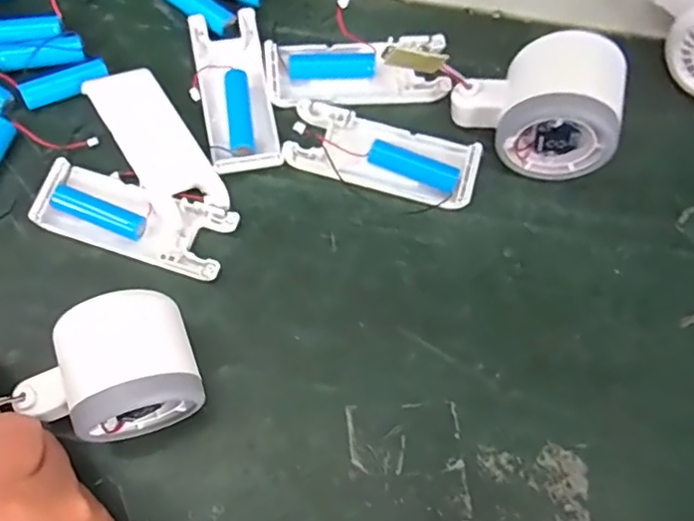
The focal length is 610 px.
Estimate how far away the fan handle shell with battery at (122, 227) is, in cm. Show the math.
Edge pixels: (32, 203), (220, 264)
True size ≈ 10.7 cm
Size in the image = √((220 − 32)² + (264 − 203)²) = 198 px
Distance from the camera = focal length × true size ÷ size in the image = 610 × 10.7 ÷ 198 = 33.0 cm
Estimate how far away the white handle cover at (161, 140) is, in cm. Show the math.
Edge pixels: (117, 73), (218, 231)
True size ≈ 10.3 cm
Size in the image = √((218 − 117)² + (231 − 73)²) = 188 px
Distance from the camera = focal length × true size ÷ size in the image = 610 × 10.3 ÷ 188 = 33.4 cm
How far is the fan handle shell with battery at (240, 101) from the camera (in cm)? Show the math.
Edge pixels: (199, 15), (229, 174)
True size ≈ 9.4 cm
Size in the image = √((229 − 199)² + (174 − 15)²) = 162 px
Distance from the camera = focal length × true size ÷ size in the image = 610 × 9.4 ÷ 162 = 35.4 cm
